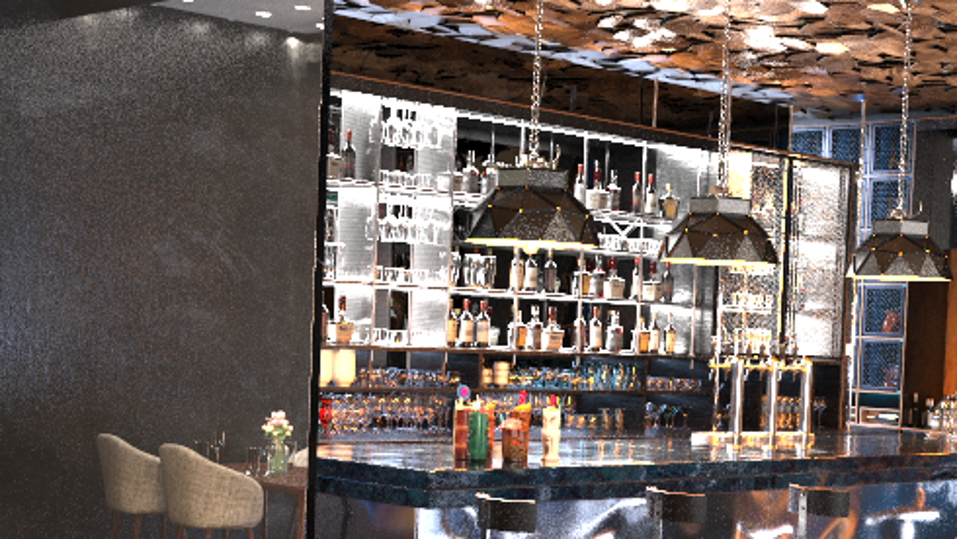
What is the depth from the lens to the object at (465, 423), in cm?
713.1
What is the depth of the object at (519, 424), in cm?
722.8
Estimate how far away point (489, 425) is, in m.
7.203
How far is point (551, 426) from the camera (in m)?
7.141
